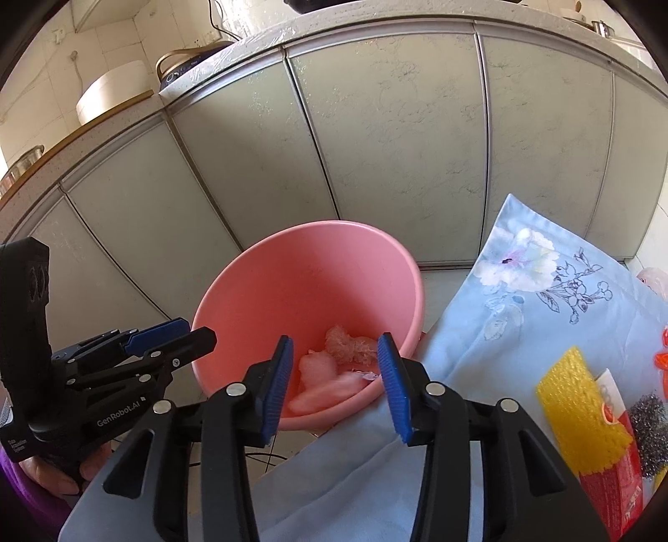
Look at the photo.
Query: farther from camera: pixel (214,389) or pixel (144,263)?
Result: pixel (144,263)
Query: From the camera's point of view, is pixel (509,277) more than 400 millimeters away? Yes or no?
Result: no
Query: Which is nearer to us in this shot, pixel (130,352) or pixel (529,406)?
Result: pixel (529,406)
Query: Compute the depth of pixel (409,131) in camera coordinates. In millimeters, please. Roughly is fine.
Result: around 477 millimeters
